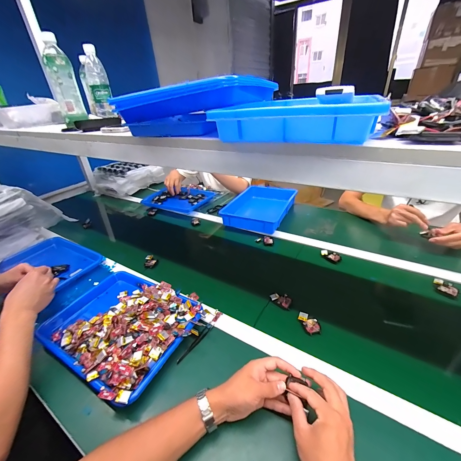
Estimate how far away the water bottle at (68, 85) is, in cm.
63.8
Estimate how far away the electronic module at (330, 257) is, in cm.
76.5
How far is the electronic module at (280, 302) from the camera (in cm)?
61.6
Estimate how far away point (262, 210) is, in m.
1.042
